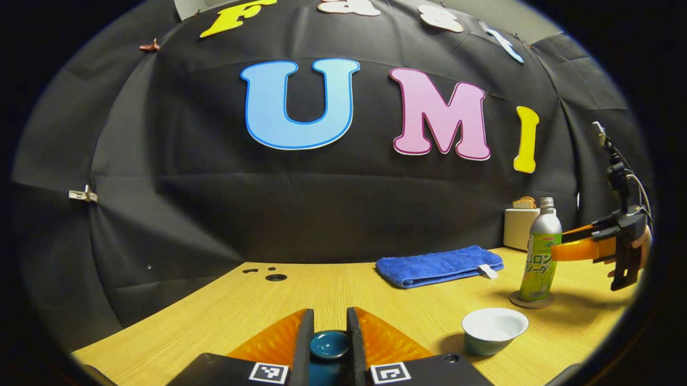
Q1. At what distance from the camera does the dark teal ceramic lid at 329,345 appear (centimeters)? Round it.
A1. 9

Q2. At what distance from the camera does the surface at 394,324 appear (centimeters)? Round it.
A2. 25

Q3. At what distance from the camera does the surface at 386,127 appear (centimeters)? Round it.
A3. 57

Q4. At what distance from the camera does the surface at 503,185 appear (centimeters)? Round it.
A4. 64

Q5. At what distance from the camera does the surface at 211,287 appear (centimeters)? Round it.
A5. 36

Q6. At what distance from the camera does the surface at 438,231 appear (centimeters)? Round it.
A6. 63

